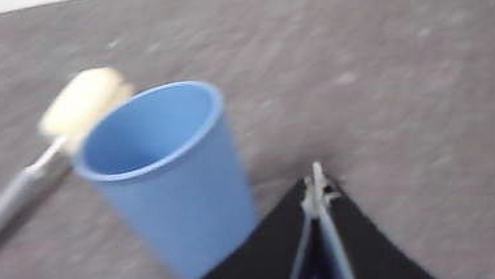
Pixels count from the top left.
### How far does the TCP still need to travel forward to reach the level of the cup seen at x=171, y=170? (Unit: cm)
About 13.5 cm along the axis.

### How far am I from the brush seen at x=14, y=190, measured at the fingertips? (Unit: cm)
My estimate: 41.6 cm.

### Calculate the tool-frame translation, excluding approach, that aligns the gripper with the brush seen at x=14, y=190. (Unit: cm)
Move 23.8 cm left and 18.0 cm down.

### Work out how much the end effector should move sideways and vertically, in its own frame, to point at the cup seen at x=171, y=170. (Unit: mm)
The gripper should go 70 mm left and 72 mm down.

